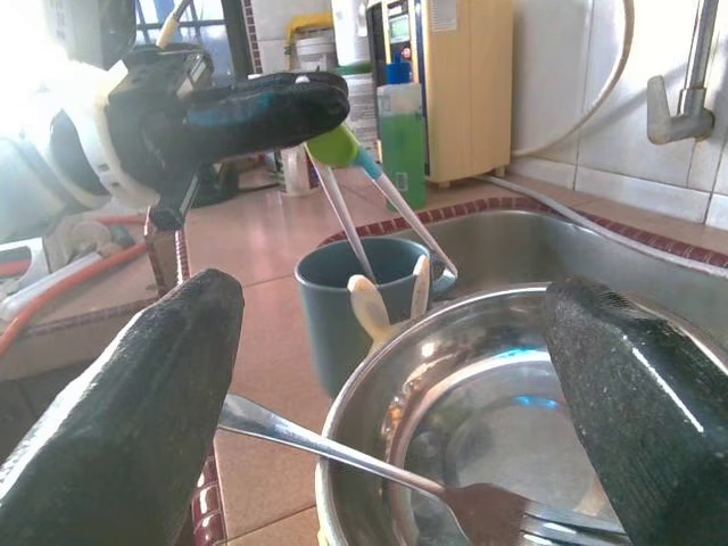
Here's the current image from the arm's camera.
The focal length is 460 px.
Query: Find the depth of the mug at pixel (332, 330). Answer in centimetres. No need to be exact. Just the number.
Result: 26
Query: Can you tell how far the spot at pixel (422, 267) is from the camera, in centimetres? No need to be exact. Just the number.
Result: 26
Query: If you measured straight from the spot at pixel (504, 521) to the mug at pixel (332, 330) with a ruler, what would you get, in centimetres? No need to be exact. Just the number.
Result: 14
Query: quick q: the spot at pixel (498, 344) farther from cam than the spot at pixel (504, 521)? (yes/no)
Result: yes
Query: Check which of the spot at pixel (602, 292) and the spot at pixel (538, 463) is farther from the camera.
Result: spot at pixel (538, 463)
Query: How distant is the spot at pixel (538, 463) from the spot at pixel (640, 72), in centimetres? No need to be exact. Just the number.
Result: 55
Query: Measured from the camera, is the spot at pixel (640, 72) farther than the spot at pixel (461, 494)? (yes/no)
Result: yes
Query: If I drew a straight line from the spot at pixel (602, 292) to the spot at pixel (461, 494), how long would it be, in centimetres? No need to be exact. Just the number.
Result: 11
